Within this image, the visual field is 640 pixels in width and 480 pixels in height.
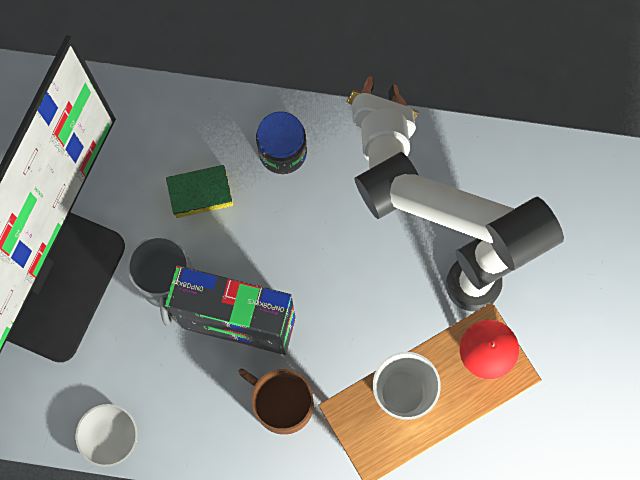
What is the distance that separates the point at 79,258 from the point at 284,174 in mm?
344

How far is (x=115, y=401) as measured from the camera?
5.946 feet

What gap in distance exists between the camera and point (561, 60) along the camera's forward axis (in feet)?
9.250

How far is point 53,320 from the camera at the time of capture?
1.832 meters

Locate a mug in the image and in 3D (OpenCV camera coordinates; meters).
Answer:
[156, 270], at (-0.253, 0.047, 1.854)

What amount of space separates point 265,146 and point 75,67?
1.119ft

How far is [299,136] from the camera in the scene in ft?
5.923

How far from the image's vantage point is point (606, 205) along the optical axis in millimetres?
1875

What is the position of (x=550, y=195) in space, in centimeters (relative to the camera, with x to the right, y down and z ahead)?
(36.1, -7.0, 188.0)

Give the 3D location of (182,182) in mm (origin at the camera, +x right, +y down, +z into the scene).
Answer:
(-213, -89, 1858)

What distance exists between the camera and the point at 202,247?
1.866 metres

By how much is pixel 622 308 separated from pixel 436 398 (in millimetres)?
483

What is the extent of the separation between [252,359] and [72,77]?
0.516 meters

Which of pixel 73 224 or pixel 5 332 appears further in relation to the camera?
pixel 73 224

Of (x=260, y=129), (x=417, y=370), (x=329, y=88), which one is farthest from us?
(x=329, y=88)

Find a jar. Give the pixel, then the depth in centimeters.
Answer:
(281, 142), 180.3 centimeters

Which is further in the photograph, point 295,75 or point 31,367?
point 295,75

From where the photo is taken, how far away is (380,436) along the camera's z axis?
1568 mm

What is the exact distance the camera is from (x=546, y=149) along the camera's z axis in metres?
1.897
